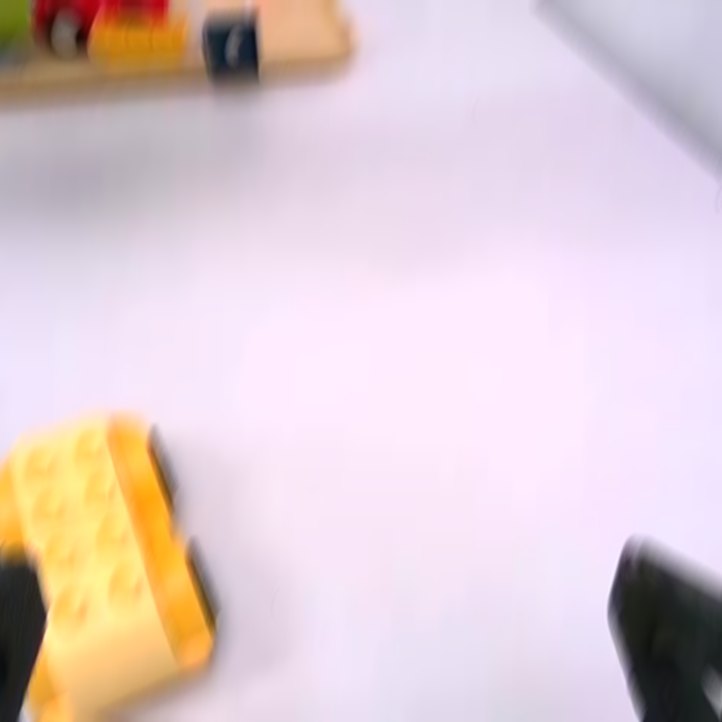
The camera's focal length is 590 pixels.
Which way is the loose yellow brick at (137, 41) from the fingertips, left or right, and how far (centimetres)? 12.7 centimetres to the left.
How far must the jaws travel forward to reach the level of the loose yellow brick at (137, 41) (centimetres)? 38.2 centimetres.
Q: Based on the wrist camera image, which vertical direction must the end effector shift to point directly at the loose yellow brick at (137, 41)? Up.
